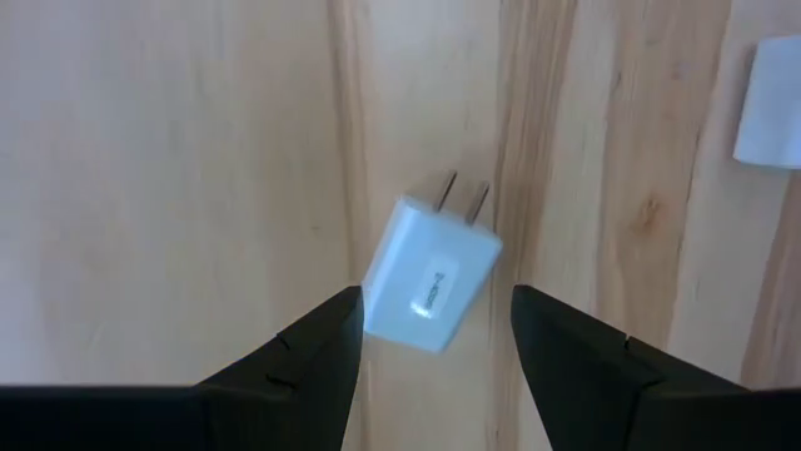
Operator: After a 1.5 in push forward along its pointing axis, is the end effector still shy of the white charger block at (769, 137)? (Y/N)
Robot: Y
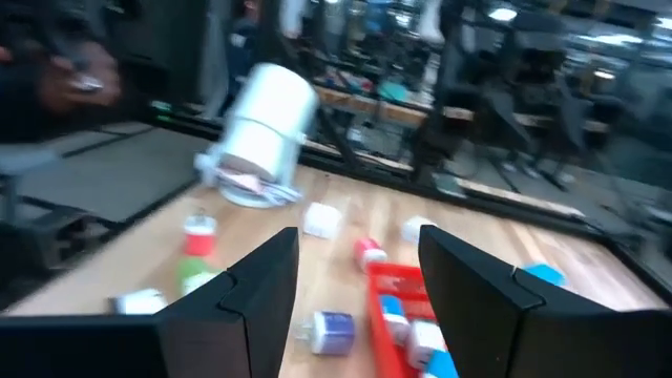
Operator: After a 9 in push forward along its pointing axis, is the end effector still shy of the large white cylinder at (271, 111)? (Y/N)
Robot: Y
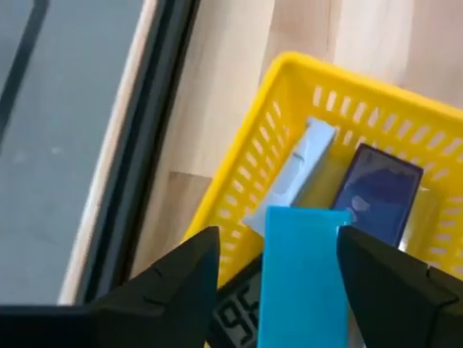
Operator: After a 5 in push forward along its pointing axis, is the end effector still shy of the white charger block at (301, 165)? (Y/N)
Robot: N
